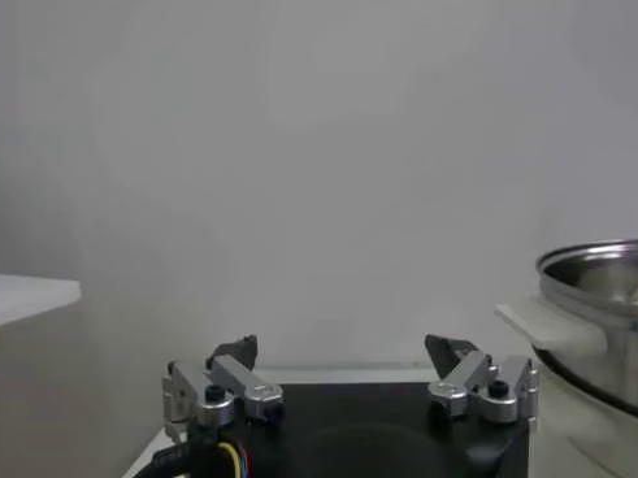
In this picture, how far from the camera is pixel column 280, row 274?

70.1 centimetres

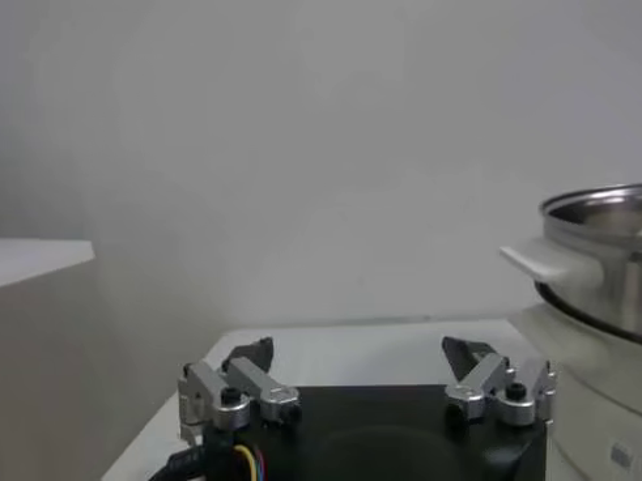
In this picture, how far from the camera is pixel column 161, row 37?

67.4 centimetres

